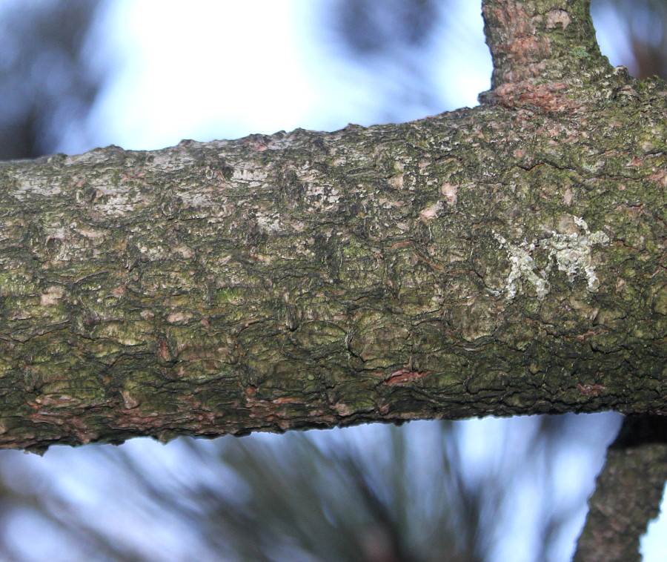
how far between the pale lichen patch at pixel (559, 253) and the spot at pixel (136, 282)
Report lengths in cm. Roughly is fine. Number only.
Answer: 13
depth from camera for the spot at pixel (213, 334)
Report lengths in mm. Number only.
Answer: 285
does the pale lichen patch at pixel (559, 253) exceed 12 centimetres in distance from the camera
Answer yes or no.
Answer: yes
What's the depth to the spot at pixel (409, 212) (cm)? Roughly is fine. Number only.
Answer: 29
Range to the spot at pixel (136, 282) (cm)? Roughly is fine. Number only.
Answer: 29
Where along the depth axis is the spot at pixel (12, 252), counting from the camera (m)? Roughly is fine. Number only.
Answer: 0.29
